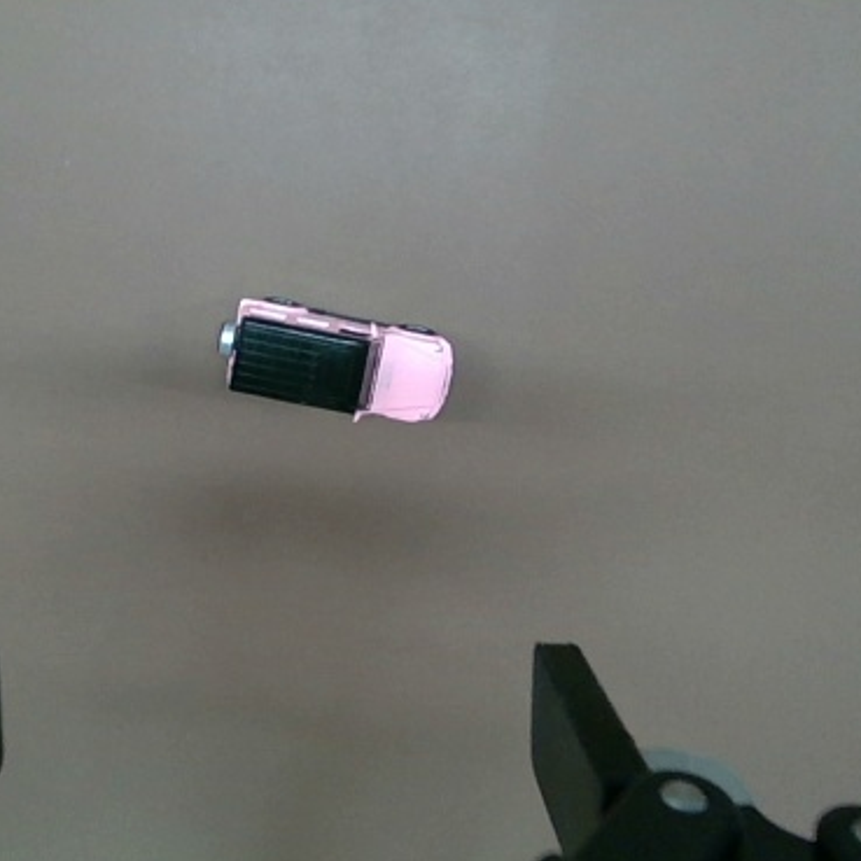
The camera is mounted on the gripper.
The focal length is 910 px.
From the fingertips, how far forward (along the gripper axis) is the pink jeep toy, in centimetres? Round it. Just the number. 31
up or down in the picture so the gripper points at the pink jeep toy up
